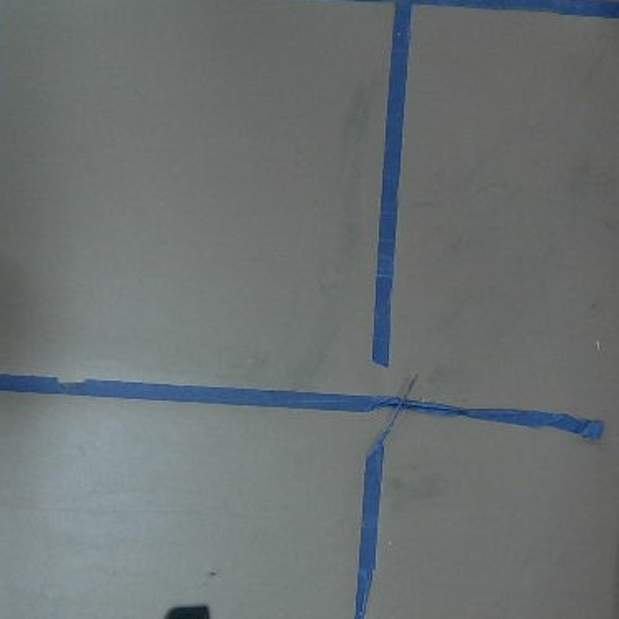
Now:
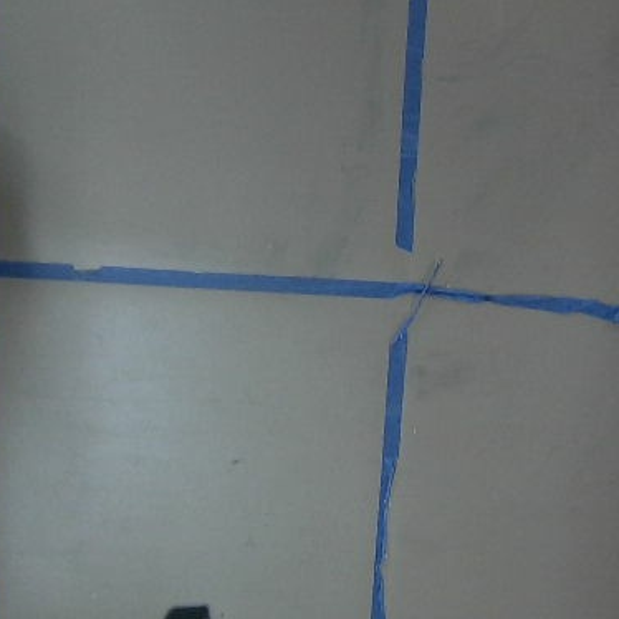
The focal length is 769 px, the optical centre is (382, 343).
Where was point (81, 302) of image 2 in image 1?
[64, 414]
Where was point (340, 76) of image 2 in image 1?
[319, 202]
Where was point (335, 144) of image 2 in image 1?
[314, 265]
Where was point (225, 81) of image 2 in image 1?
[210, 206]
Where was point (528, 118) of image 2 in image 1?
[498, 242]
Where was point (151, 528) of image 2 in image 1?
out of view
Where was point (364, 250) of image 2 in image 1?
[342, 365]
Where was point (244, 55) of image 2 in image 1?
[228, 182]
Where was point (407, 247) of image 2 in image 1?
[384, 362]
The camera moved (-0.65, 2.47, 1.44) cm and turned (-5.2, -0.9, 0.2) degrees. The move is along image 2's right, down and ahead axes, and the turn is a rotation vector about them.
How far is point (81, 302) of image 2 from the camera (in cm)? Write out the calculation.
Same point in image 1: (64, 414)
Lens distortion: small
Without the rotation = (64, 414) rotated by (5.2, 0.9, -0.2) degrees = (80, 345)
Disparity in y = 345 − 302 = 43 px
Pixels from centre = 345 − 343 = 2 px
Depth = (focal length × move down − pixels from centre × move ahead) ÷ disparity = (769 × 2.47 − 2 × 1.44) ÷ 43 = (1899.43 − 2.88) ÷ 43 = 1896.55 ÷ 43 = 44.1 cm
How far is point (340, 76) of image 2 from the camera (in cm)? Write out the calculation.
Same point in image 1: (319, 202)
Lens distortion: small
Without the rotation = (319, 202) rotated by (5.2, 0.9, -0.2) degrees = (329, 129)
Disparity in y = 129 − 76 = 53 px
Pixels from centre = 129 − 343 = -214 px
Depth = (focal length × move down − pixels from centre × move ahead) ÷ disparity = (769 × 2.47 − (-214) × 1.44) ÷ 53 = (1899.43 − (-308.16)) ÷ 53 = 2207.59 ÷ 53 = 41.7 cm
